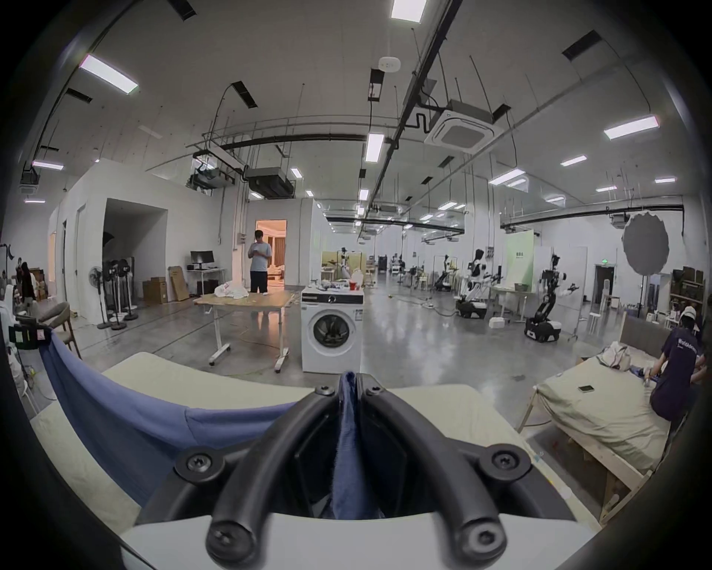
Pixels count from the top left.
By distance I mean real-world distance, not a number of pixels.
1. Pixel (265,159) from pixel (230,169), distance? A rough figure will do. Tell me briefly.
Around 210cm.
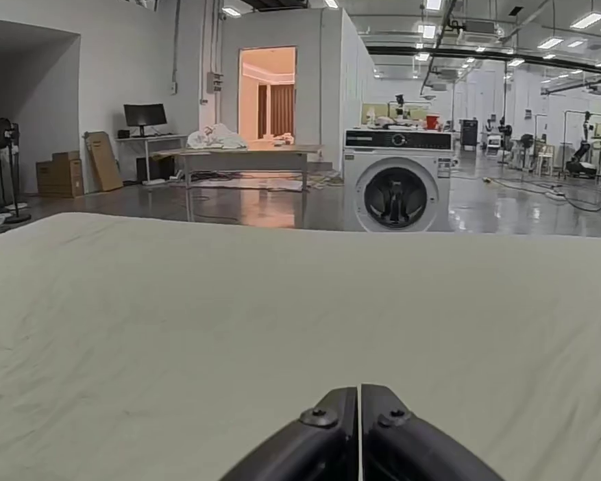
2. Pixel (113,323) from pixel (401,344), distance? A rough figure will do. Tell me briefly.
Around 44cm.
